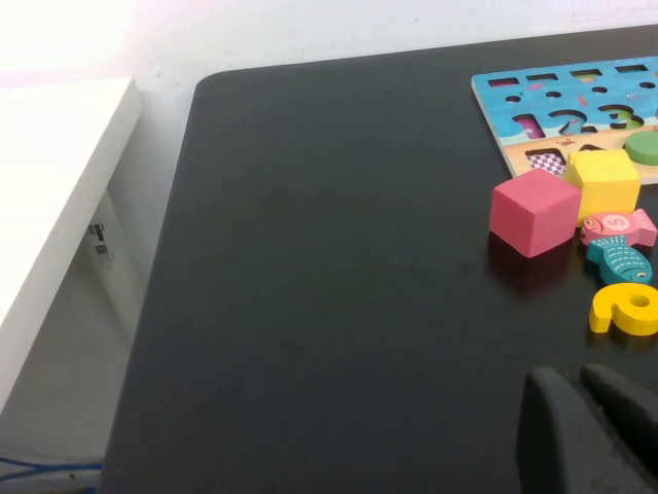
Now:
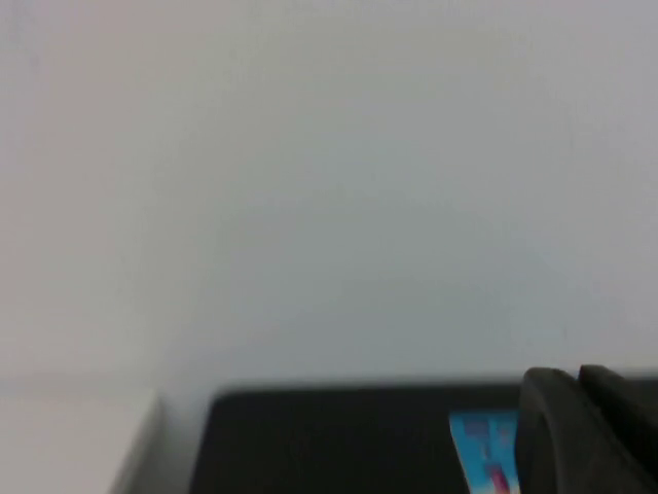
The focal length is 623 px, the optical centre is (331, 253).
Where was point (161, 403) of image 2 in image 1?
[140, 96]
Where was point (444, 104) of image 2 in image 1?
out of view
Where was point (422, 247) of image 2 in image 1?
out of view
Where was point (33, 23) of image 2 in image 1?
out of view
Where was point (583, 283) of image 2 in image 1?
out of view
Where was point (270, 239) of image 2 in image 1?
out of view
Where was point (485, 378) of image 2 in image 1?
[514, 42]
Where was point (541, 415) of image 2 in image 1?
on the gripper
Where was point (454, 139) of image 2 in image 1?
out of view
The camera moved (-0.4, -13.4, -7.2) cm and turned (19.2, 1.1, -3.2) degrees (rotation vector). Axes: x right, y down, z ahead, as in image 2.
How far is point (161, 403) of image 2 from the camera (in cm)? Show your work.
In image 1: (140, 96)
Lens distortion: small
Without the rotation = (140, 96) rotated by (-19.2, -1.1, 3.2) degrees = (136, 297)
Shift in y = 297 − 403 = -106 px
Pixels from centre = 297 − 253 = 44 px
Depth = (focal length × move down − pixels from centre × move ahead) ÷ shift = (623 × (-13.4) − 44 × (-7.2)) ÷ (-106) = (-8348.2 − (-316.8)) ÷ (-106) = -8031.4 ÷ (-106) = 75.8 cm
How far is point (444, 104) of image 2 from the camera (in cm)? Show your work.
In image 1: out of view, so can't triangulate
Depth by eye ≈ 63.1 cm
